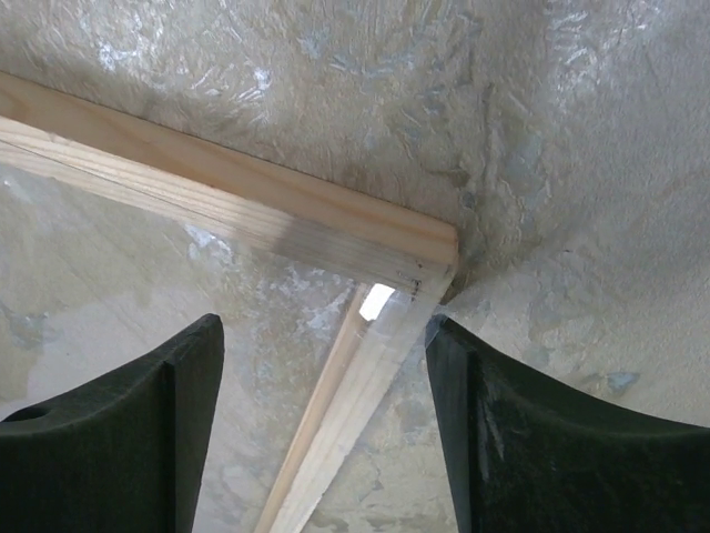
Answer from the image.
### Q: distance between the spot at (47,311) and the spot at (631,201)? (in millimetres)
211 millimetres

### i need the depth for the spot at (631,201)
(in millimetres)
126 millimetres

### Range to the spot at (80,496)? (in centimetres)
6.1 centimetres

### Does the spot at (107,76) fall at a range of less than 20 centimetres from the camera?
yes

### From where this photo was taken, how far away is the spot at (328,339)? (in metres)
0.175 metres

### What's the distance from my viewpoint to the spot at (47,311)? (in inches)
7.5 inches

